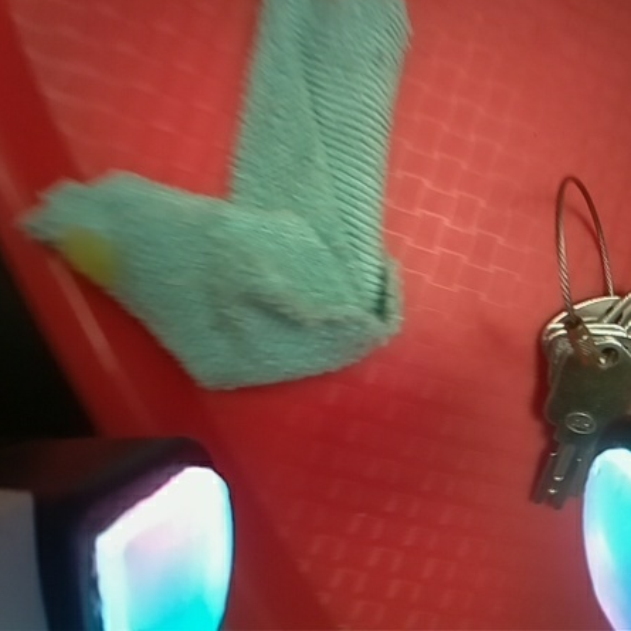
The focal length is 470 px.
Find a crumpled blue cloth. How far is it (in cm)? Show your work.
Pixel: (271, 221)
Edges: (153, 334), (400, 70)
Apparent span = √((400 - 153)² + (334 - 70)²) = 362 px
True span ≈ 8.7 cm
Depth = focal length · true span / apparent span = 470 · 8.7 / 362 = 11.3 cm
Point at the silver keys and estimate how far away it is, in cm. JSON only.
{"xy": [600, 377], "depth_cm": 12.8}
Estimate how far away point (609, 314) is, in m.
0.132
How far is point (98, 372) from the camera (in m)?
0.107
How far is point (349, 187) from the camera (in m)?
0.111
